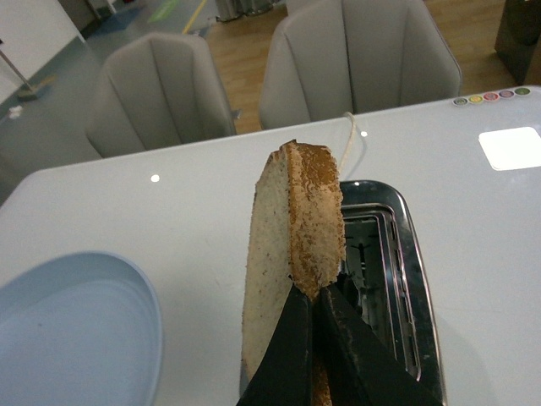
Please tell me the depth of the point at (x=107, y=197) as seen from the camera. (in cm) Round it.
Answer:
78 cm
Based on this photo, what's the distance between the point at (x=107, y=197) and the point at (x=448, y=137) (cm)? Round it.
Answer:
74 cm
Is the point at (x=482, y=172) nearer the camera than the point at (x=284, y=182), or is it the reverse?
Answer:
the point at (x=284, y=182)
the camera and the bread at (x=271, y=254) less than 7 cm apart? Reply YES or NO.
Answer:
NO
